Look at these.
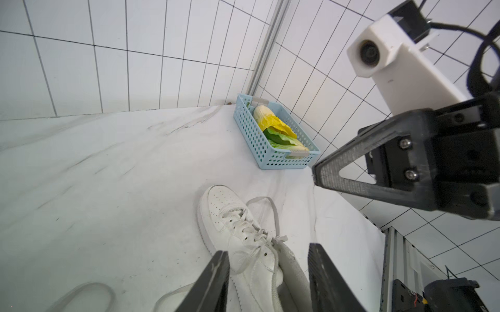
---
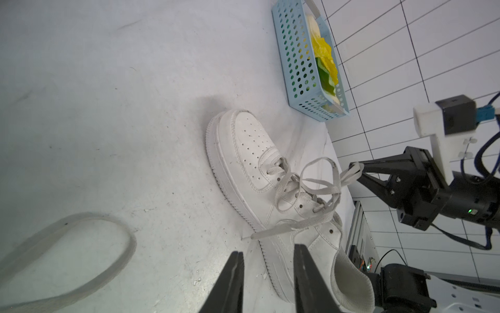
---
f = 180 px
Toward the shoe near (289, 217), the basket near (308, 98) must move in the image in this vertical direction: down.
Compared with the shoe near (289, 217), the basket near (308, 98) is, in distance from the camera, farther.
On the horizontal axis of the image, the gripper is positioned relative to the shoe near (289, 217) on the left.
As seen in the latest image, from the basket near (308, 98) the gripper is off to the left.
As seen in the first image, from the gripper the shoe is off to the left.
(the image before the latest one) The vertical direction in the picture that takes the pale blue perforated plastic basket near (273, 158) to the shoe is down.
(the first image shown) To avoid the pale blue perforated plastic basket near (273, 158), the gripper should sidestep left.
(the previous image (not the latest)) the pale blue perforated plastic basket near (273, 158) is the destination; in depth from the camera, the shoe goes farther
